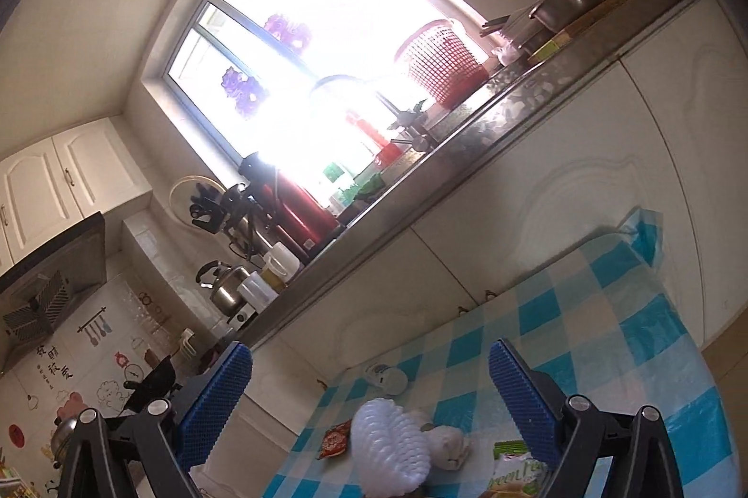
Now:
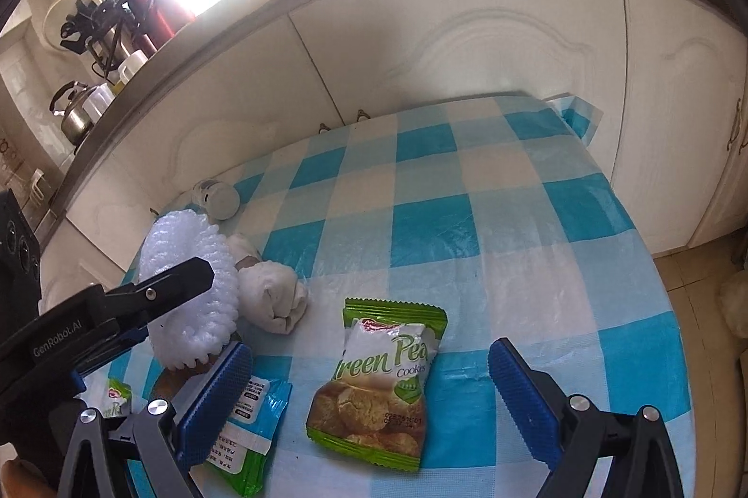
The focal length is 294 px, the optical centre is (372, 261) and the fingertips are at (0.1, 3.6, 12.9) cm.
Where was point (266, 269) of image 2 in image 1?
[443, 431]
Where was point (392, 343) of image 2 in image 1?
[521, 464]
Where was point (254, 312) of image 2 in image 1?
[436, 458]
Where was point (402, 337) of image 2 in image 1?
[527, 459]
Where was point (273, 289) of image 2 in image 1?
[449, 443]
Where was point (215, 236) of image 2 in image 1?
[404, 414]
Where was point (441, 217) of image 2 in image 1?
[554, 374]
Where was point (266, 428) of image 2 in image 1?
out of view
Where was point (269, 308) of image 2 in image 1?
[446, 455]
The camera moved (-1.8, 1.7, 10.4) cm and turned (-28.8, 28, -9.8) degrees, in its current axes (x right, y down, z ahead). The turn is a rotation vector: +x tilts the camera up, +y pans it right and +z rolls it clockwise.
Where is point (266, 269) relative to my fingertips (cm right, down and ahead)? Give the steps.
Match in image 1: (443, 431)
Lens distortion: too large to triangulate
Estimated depth ~ 17.4 cm
Right of the camera ~ -6.6 cm
Down from the camera ~ 0.5 cm
From the fingertips = (right, down, depth) - fingertips = (-6.6, 0.5, 17.4) - (0.1, 3.6, 12.9) = (-6.7, -3.1, 4.5) cm
Between the fingers? no
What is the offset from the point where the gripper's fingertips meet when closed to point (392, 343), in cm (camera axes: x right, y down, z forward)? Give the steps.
Match in image 1: (521, 464)
Lens distortion: too large to triangulate
Estimated depth ~ 12.9 cm
Right of the camera = (x - centre x) * depth / focal length = (392 - 372) * 12.9 / 294 = 0.9 cm
Down from the camera = (y - centre y) * depth / focal length = (343 - 261) * 12.9 / 294 = 3.6 cm
From the fingertips = (right, down, depth) - fingertips = (0.9, 3.6, 12.9) - (0.1, 3.6, 12.9) = (0.8, 0.0, 0.0) cm
Between the fingers? yes
